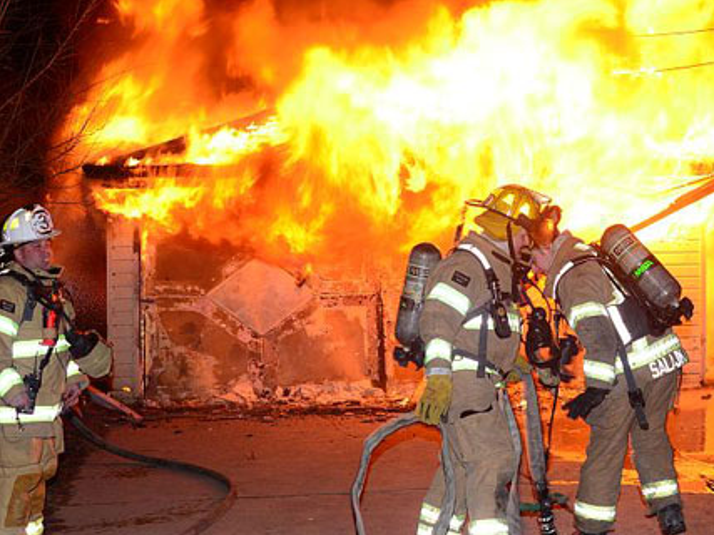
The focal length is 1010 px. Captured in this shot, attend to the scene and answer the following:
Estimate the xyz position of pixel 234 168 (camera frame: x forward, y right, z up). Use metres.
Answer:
(11.07, -1.34, 1.09)

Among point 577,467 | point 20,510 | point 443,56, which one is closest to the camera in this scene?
point 20,510

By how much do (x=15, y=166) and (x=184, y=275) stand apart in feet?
11.1

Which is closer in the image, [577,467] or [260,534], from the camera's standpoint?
[260,534]

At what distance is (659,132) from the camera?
11.2 meters

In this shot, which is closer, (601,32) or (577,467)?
(577,467)

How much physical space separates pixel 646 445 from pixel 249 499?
115 inches

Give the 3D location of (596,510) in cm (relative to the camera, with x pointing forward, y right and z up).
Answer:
(577, 137, -140)

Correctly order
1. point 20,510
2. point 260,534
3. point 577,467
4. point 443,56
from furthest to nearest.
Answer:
point 443,56, point 577,467, point 260,534, point 20,510

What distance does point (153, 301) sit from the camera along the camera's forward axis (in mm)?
11611

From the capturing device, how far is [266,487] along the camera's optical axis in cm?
772

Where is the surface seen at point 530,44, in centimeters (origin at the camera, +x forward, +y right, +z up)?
(1060, 183, 236)

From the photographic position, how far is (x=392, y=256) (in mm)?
11626

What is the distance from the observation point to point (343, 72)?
10930 millimetres

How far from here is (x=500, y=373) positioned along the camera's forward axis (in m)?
5.29

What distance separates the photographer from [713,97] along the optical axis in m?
11.6

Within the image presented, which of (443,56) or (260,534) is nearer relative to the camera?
(260,534)

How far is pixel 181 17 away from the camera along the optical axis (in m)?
13.1

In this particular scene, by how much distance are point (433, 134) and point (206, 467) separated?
14.2 ft

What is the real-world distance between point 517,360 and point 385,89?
571 centimetres

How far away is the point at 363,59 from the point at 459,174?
1621mm

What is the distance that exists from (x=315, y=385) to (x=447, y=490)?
21.7 feet

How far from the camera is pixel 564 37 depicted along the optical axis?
10697 millimetres
